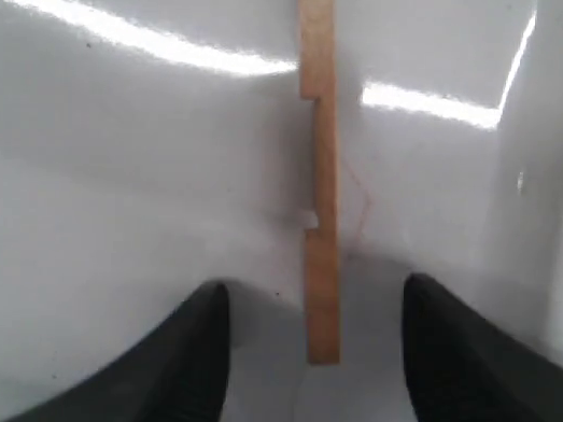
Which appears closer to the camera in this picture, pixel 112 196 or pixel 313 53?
pixel 313 53

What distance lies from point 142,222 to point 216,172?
0.021 m

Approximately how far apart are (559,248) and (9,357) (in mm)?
131

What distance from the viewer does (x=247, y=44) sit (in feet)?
0.376

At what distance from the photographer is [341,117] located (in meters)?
0.118

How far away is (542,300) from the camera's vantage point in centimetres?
12.4

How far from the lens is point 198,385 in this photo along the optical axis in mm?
94

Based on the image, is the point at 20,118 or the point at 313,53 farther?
the point at 20,118

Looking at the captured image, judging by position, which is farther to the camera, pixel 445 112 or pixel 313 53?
pixel 445 112

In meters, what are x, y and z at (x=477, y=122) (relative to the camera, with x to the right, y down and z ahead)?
(0.044, -0.020, 0.118)

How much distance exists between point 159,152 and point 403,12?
62 millimetres

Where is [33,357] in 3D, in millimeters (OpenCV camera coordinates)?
(-59, 35, 130)

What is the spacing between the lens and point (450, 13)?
0.371 feet

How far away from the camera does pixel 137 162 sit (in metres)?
0.120

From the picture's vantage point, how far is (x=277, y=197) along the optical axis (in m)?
0.122

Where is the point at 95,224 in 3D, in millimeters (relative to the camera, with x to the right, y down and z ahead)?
(-43, 3, 124)

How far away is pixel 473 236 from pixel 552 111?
0.033 meters

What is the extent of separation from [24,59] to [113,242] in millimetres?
44

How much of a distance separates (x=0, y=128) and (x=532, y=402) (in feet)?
0.377

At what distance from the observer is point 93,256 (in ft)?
0.411

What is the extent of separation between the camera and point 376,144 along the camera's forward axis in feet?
0.391
